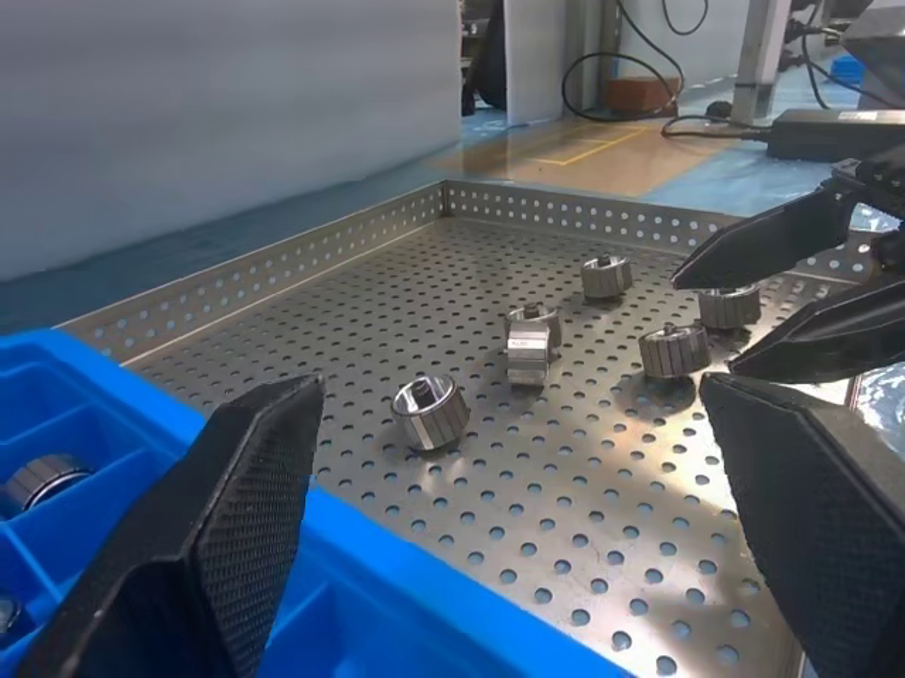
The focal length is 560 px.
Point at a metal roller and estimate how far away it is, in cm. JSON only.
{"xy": [429, 408], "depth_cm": 26.0}
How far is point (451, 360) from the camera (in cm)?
34.7
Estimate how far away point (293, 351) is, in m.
0.374
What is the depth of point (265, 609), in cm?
7.5
